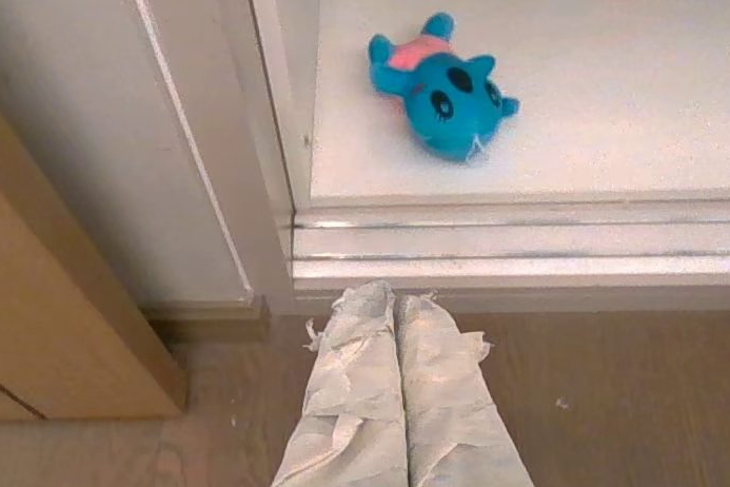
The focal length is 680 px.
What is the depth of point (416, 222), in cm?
72.9
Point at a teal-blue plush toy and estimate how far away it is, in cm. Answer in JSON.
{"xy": [451, 97], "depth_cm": 67.8}
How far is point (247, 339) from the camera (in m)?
0.754
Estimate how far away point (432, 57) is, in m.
0.705
